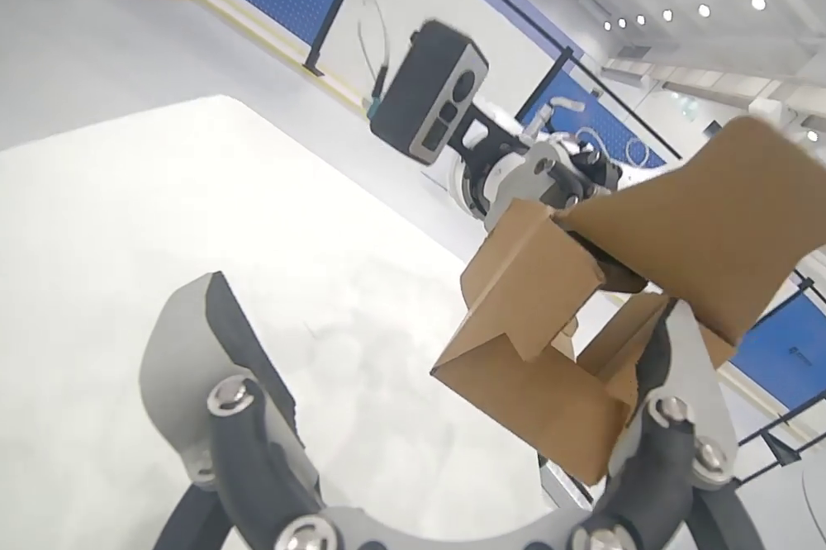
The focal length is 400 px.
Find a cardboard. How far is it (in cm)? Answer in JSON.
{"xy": [718, 229], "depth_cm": 10.4}
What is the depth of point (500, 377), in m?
0.153
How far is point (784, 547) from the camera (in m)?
0.328
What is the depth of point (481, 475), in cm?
40.2
